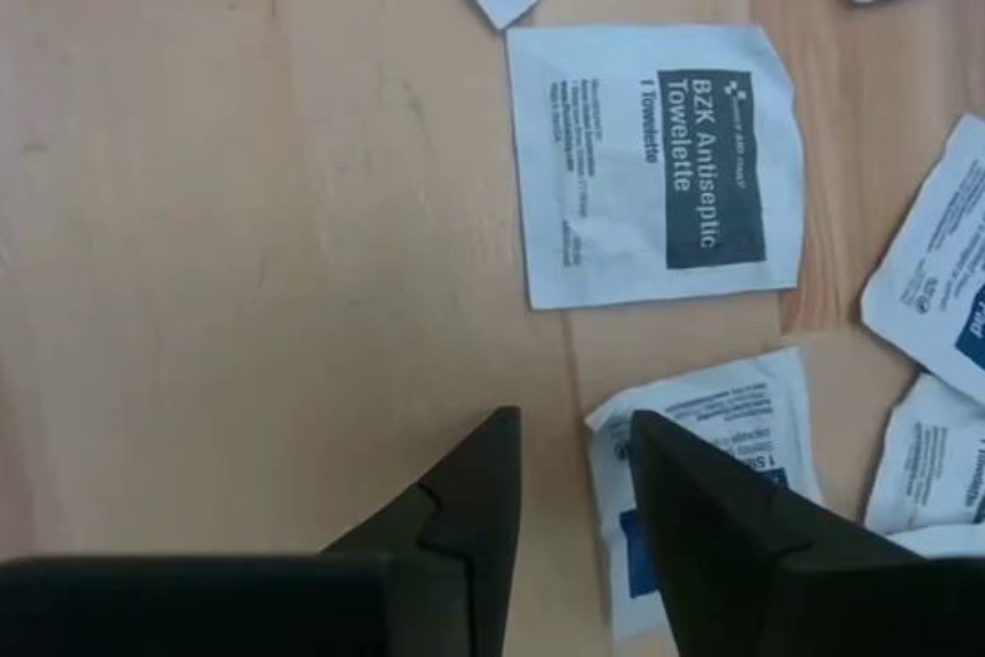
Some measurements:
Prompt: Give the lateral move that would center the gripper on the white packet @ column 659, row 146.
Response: Right 0.6in

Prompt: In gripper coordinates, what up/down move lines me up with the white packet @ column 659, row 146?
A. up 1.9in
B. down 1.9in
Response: A

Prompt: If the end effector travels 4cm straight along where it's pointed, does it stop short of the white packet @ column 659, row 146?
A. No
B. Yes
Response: A

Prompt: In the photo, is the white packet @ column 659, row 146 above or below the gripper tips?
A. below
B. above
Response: B

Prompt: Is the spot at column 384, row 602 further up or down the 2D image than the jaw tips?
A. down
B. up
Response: A

